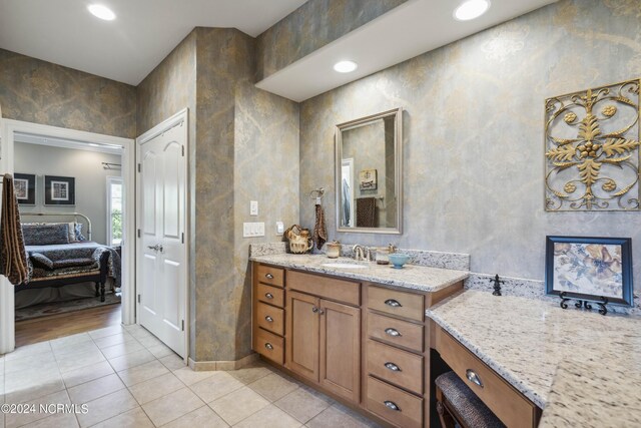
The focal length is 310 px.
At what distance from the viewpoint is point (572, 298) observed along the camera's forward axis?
152cm

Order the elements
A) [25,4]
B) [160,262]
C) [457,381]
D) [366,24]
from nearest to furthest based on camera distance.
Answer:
[457,381], [366,24], [25,4], [160,262]

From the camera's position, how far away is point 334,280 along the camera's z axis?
196cm

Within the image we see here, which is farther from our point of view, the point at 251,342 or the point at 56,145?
the point at 56,145

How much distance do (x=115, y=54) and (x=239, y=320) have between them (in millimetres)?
2660

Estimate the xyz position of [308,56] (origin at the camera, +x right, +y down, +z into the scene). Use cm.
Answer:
(-8, -111, 217)

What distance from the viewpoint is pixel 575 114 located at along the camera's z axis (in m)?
1.58

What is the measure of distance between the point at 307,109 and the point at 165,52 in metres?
1.39

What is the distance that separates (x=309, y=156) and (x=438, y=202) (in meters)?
1.31

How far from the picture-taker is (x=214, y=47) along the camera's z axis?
2439 millimetres

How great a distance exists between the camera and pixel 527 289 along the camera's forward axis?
168 centimetres

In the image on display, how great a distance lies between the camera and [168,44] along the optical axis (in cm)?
268

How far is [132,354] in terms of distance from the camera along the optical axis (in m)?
2.72

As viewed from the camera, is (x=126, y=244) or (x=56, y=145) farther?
(x=56, y=145)

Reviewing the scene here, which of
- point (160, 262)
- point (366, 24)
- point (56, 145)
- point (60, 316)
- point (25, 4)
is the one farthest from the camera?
point (56, 145)

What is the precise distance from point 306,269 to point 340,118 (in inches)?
53.2

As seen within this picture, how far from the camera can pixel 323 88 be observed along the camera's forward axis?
8.90ft

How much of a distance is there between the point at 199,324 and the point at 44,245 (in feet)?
14.1

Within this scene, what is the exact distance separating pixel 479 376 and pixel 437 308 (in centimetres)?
44

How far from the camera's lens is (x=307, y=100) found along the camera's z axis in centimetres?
294

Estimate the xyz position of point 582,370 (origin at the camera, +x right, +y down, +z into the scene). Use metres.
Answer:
(0.69, 0.41, 0.81)

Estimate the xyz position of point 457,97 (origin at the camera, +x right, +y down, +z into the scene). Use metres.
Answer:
(0.89, -0.75, 1.99)

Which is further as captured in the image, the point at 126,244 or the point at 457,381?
the point at 126,244
